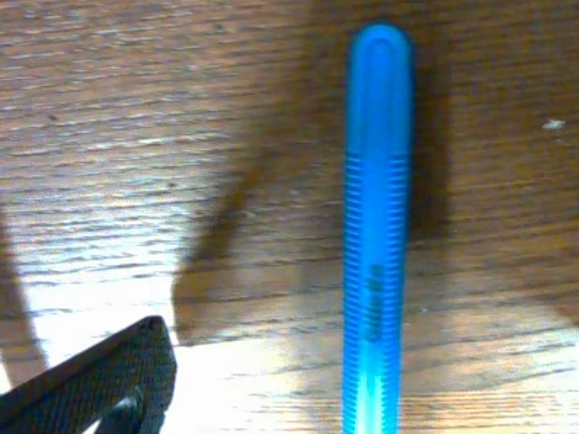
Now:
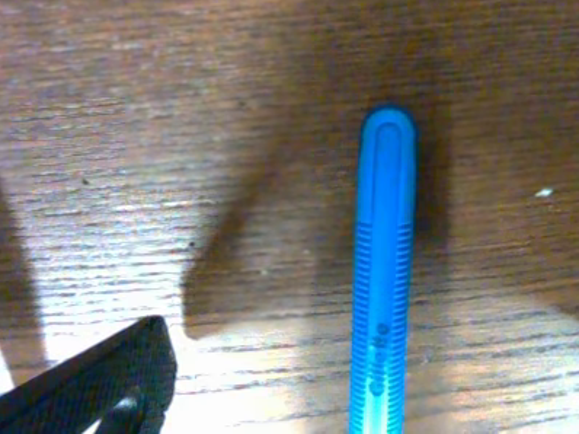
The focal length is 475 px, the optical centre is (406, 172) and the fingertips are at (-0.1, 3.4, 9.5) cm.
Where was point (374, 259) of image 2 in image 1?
[365, 194]
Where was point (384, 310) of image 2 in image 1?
[378, 250]
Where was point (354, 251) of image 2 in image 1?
[344, 189]
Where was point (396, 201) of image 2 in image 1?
[389, 128]
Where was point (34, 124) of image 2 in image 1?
out of view
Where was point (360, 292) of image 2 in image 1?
[351, 236]
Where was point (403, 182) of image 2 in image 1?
[397, 106]
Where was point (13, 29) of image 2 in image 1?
out of view
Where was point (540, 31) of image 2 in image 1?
out of view
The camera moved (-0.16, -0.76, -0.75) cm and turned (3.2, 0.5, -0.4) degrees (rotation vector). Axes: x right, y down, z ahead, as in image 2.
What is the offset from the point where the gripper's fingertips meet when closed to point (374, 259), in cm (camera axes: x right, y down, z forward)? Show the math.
Same point in image 1: (365, 194)
Lens distortion: small
Corrected for the turn = (365, 194) rotated by (-3.2, -0.5, 0.4) degrees = (360, 220)
Shift in y = 220 − 259 = -39 px
Pixels from centre = 220 − 172 = 48 px
Depth = (focal length × move down − pixels from centre × move ahead) / shift = (475 × (-0.76) − 48 × (-0.75)) / (-39) = (-361 − (-36)) / (-39) = -325 / (-39) = 8.3 cm
Right of the camera = (x − centre x) × depth / focal length = (374 − 406) × 8.3 / 475 = -0.6 cm
Down from the camera = (y − centre y) × depth / focal length = (259 − 172) × 8.3 / 475 = 1.5 cm
From the fingertips = (right, down, depth) − fingertips = (-0.6, 1.5, 8.3) − (-0.1, 3.4, 9.5) = (-0.5, -1.9, -1.2) cm
Between the fingers? no
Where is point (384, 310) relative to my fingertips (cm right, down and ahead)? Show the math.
Same point in image 1: (378, 250)
Lens distortion: small
Corrected for the turn = (378, 250) rotated by (-3.2, -0.5, 0.4) degrees = (373, 277)
Shift in y = 277 − 310 = -33 px
Pixels from centre = 277 − 172 = 105 px
Depth = (focal length × move down − pixels from centre × move ahead) / shift = (475 × (-0.76) − 105 × (-0.75)) / (-33) = (-361 − (-78.75)) / (-33) = -282.25 / (-33) = 8.6 cm
Right of the camera = (x − centre x) × depth / focal length = (384 − 406) × 8.6 / 475 = -0.4 cm
Down from the camera = (y − centre y) × depth / focal length = (310 − 172) × 8.6 / 475 = 2.5 cm
From the fingertips = (right, down, depth) − fingertips = (-0.4, 2.5, 8.6) − (-0.1, 3.4, 9.5) = (-0.3, -0.9, -0.9) cm
Between the fingers? maybe
